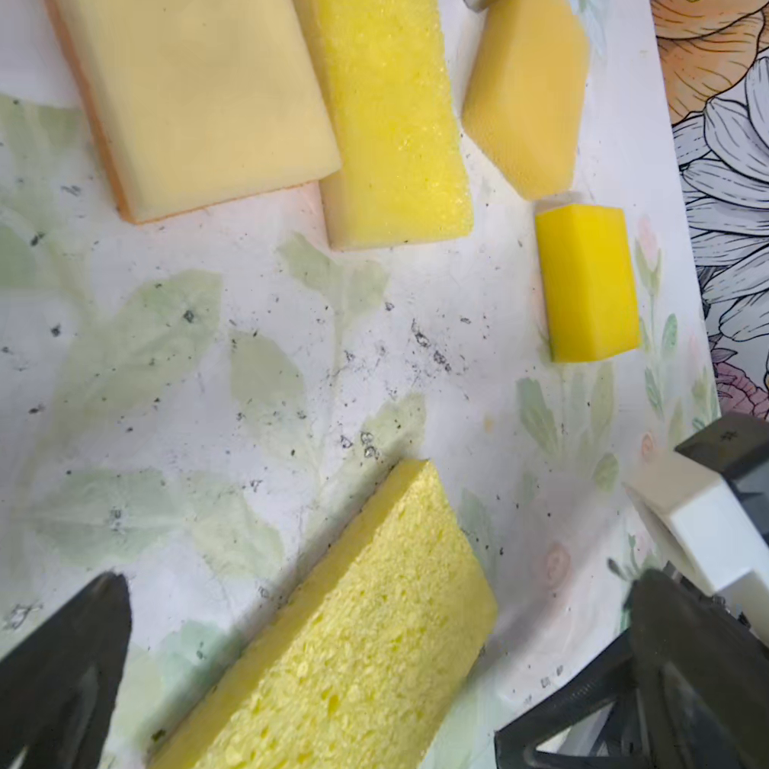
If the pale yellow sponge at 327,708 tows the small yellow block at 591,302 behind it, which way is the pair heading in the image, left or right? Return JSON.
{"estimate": "left"}
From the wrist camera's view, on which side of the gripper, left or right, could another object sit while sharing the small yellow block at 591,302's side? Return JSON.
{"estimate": "right"}
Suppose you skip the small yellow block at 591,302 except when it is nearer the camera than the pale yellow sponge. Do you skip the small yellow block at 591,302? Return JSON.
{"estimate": "yes"}
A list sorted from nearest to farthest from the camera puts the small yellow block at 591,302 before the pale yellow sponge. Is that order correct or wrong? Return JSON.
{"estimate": "wrong"}
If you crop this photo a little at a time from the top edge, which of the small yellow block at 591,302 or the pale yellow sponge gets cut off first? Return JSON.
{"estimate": "the small yellow block"}
